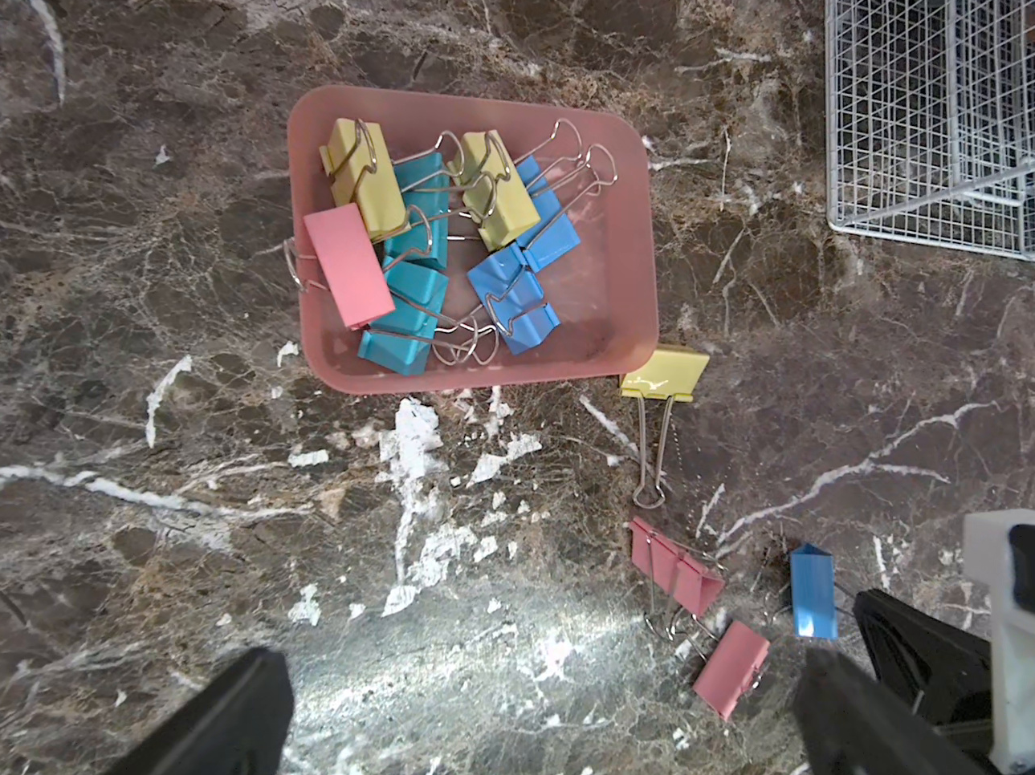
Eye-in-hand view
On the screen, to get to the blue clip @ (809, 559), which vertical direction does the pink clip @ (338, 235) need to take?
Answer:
Down.
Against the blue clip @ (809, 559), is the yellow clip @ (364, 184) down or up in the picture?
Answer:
Up.
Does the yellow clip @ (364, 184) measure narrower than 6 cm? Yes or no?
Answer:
Yes.
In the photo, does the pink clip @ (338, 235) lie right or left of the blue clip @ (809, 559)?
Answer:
Left.
